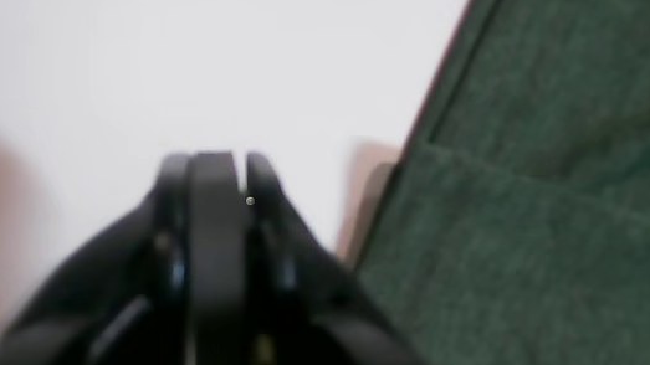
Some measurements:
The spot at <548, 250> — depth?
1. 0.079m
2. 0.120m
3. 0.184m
3
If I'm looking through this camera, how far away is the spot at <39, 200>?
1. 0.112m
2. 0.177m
2
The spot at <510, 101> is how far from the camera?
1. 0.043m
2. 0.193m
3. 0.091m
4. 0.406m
2
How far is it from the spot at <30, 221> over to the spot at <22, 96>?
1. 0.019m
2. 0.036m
2
